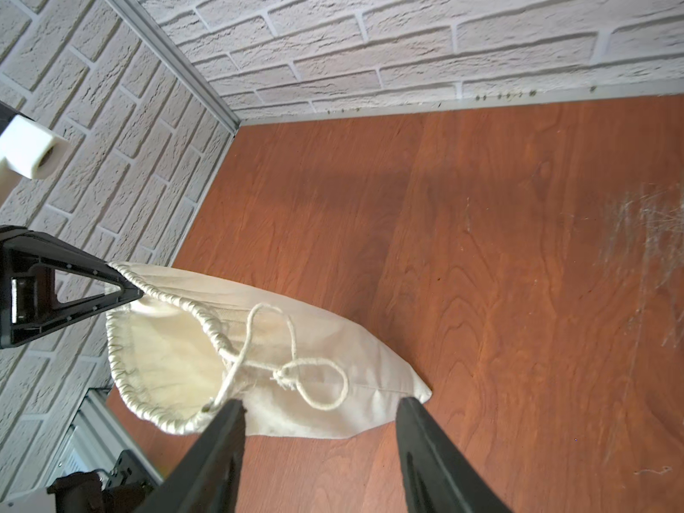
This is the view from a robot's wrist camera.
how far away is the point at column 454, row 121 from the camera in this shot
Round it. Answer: 50 cm.
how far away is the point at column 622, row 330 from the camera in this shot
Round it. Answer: 32 cm.
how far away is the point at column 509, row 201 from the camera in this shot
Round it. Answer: 41 cm.
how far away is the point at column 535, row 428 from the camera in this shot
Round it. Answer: 32 cm.
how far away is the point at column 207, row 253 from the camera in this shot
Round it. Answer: 63 cm.
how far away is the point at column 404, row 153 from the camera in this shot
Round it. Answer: 51 cm.
